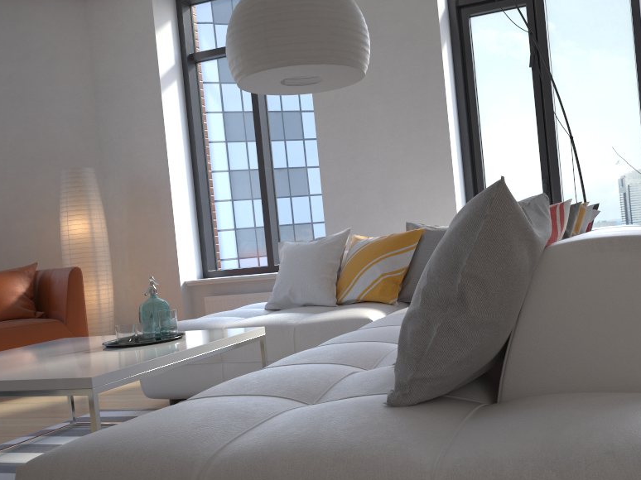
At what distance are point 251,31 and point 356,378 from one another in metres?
1.58

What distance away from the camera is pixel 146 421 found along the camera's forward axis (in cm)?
152

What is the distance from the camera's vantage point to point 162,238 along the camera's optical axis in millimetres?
6019

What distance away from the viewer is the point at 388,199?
526cm

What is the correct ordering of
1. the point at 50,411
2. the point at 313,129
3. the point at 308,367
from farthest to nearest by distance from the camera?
the point at 313,129 > the point at 50,411 > the point at 308,367

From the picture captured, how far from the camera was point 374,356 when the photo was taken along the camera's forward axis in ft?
7.20

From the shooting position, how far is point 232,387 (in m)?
1.87

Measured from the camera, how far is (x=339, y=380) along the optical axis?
6.09ft

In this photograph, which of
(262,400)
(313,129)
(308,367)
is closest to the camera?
(262,400)

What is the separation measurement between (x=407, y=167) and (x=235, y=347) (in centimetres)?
262

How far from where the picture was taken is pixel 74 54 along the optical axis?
20.4 ft

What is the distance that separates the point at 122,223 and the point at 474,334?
16.9ft

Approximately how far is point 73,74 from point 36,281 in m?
1.80

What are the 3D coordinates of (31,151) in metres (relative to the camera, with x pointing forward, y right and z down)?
(6.04, -2.31, -0.71)

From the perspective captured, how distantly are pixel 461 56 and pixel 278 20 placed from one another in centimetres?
293

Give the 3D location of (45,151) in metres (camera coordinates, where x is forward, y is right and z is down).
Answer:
(6.08, -2.21, -0.72)

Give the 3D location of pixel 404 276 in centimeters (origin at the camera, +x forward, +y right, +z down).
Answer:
(402, 46, 20)

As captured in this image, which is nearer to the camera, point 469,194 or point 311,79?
point 311,79

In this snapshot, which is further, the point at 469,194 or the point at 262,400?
the point at 469,194

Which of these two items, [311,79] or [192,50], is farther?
[192,50]

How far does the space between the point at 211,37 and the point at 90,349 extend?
3998mm

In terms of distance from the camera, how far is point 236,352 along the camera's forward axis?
366 cm

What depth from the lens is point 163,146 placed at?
5.99 m
